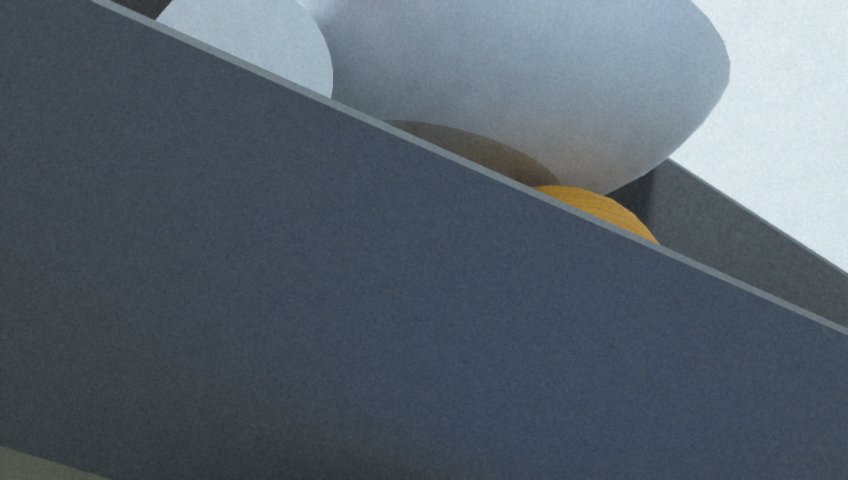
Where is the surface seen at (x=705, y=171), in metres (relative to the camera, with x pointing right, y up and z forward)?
(0.672, 0.164, 3.124)

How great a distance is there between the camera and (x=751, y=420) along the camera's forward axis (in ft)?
0.839

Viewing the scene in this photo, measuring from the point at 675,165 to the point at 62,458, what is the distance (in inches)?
12.70

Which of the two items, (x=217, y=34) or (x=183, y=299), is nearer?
(x=183, y=299)

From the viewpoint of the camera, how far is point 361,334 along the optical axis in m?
0.229

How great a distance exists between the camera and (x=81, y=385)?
22.0cm

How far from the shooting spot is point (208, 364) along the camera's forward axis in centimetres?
22.4

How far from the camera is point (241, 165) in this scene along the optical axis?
0.702ft

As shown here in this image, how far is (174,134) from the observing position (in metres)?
0.209

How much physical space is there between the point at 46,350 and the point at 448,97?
142mm

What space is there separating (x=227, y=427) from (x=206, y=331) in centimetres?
1.9

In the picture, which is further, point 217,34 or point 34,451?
point 217,34

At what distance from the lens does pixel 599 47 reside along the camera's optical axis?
32.1 centimetres

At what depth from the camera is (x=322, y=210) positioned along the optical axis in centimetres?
22.0

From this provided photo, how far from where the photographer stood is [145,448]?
8.90 inches

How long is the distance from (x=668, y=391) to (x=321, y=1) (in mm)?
143

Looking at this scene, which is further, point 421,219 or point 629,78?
point 629,78

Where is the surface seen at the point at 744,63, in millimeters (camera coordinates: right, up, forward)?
(751, 414, 3066)

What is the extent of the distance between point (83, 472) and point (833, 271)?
0.250 m

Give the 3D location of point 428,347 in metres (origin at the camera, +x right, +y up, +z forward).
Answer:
(0.001, -0.019, 0.233)

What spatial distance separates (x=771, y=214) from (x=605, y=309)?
3.025 m
